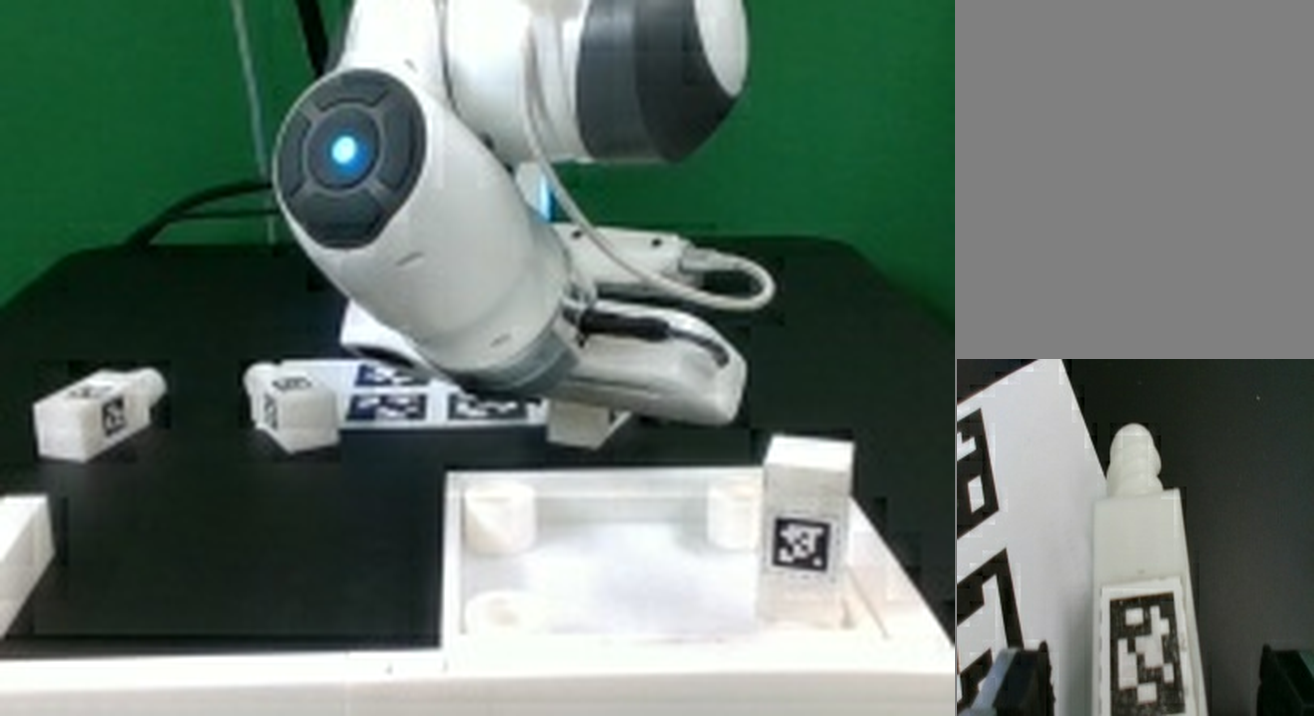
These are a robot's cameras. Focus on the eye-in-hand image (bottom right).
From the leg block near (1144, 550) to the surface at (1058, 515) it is 2 inches.
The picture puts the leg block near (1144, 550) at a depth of 3 inches.
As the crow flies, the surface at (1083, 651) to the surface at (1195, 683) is 2 inches.
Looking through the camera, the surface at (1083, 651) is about 4 inches away.
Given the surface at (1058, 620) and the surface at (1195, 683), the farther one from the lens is the surface at (1058, 620).
